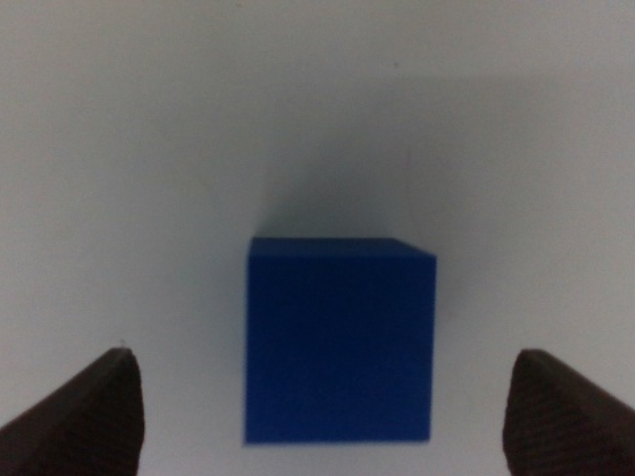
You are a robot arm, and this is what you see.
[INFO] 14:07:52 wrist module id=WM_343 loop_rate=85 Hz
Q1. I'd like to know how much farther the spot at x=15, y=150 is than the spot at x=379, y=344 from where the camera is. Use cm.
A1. 3.4

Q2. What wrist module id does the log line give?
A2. WM_343

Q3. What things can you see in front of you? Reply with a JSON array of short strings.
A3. ["blue cube", "two dark gripper fingertips", "pale flat surface"]

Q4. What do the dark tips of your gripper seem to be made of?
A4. Black rubber or plastic, it seems

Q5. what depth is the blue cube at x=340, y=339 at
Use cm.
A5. 15.0

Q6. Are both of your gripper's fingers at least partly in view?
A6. Yes, both are partly in view.

